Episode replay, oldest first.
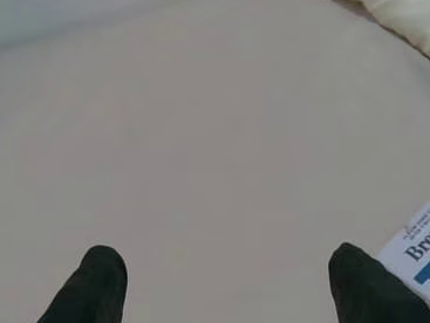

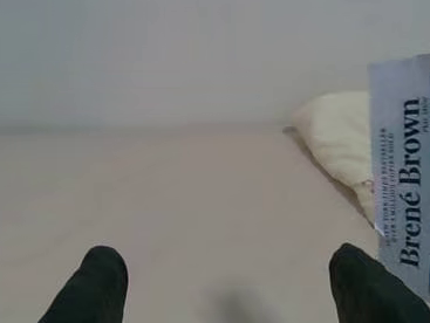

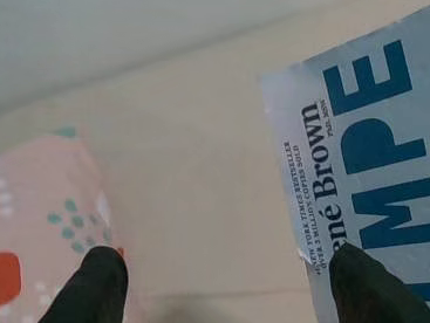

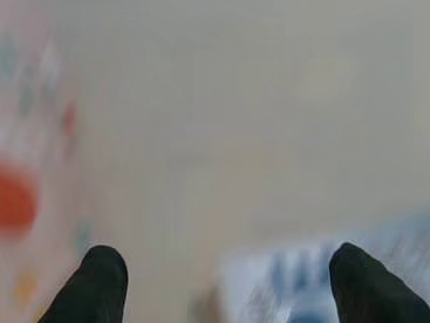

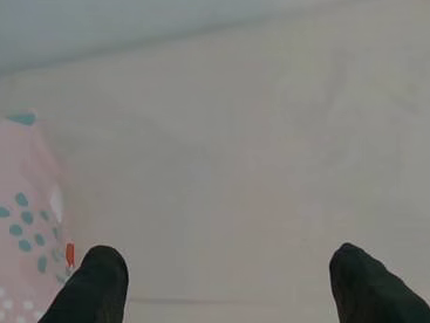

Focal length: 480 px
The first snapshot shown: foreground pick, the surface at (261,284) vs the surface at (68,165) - The surface at (261,284).
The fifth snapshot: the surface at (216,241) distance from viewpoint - 52 cm.
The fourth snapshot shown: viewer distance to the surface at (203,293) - 31 cm.
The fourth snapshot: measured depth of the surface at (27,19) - 44 cm.
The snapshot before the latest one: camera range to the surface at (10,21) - 41 cm.
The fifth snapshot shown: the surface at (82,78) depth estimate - 79 cm.
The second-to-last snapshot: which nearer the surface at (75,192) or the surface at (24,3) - The surface at (75,192).
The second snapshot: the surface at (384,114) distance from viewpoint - 30 cm.
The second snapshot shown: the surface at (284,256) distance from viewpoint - 63 cm.
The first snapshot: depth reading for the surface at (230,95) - 60 cm.
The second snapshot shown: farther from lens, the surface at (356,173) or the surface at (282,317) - The surface at (356,173).
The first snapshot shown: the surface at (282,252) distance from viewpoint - 42 cm.
